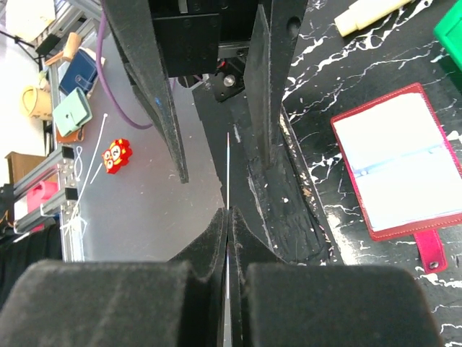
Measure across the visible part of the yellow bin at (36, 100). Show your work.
Real size ~ 22.6 cm
Opposite edges: (36, 87), (36, 118)
Size in pixels = 118 - 87 = 31 px
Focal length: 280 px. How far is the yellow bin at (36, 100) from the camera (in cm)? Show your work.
Distance from the camera = focal length * real size / size in pixels = 280 * 22.6 / 31 = 204.1 cm
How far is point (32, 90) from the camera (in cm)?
214.9
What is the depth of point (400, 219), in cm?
30.3
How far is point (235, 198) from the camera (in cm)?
42.9
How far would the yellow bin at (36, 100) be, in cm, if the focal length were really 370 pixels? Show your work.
Distance from the camera = focal length * real size / size in pixels = 370 * 22.6 / 31 = 269.7 cm
